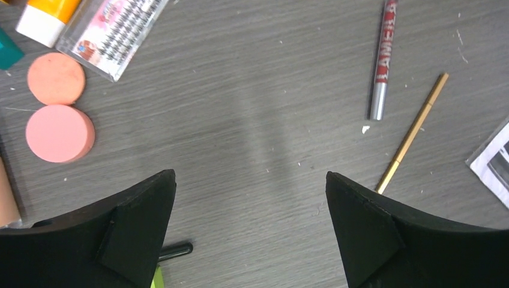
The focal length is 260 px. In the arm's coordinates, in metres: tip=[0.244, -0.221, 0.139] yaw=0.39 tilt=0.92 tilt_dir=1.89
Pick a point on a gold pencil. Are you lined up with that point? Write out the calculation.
Gold pencil: at (439, 85)
Going straight down, the gripper lands at: (239, 168)
Error right in the image ≈ 0.218 m
Error up in the image ≈ 0.092 m
Image right, in the arm's axes = (cos(yaw), sin(yaw)) = (cos(0.39), sin(0.39)) = (0.925, 0.380)
Image up, in the arm's axes = (-sin(yaw), cos(yaw)) = (-0.380, 0.925)
Move = error right * image right + error up * image up = 0.218 * (0.925, 0.380) + 0.092 * (-0.380, 0.925) = (0.167, 0.168) m
New position = tip + move = (0.244, -0.221) + (0.167, 0.168) = (0.411, -0.053) m
Distance to move = sqrt(0.167^2 + 0.168^2) = 0.237 m
Lined up (within 0.02 m)? 0.237 >= 0.02, so no
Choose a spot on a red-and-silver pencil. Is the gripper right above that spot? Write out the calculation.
Red-and-silver pencil: at (382, 93)
Going straight down, the gripper lands at: (239, 168)
Error right in the image ≈ 0.148 m
Error up in the image ≈ 0.080 m
Image right, in the arm's axes = (cos(yaw), sin(yaw)) = (cos(0.39), sin(0.39)) = (0.925, 0.380)
Image up, in the arm's axes = (-sin(yaw), cos(yaw)) = (-0.380, 0.925)
Move = error right * image right + error up * image up = 0.148 * (0.925, 0.380) + 0.080 * (-0.380, 0.925) = (0.106, 0.130) m
New position = tip + move = (0.244, -0.221) + (0.106, 0.130) = (0.350, -0.091) m
Distance to move = sqrt(0.106^2 + 0.130^2) = 0.168 m
Lined up (within 0.02 m)? 0.168 >= 0.02, so no
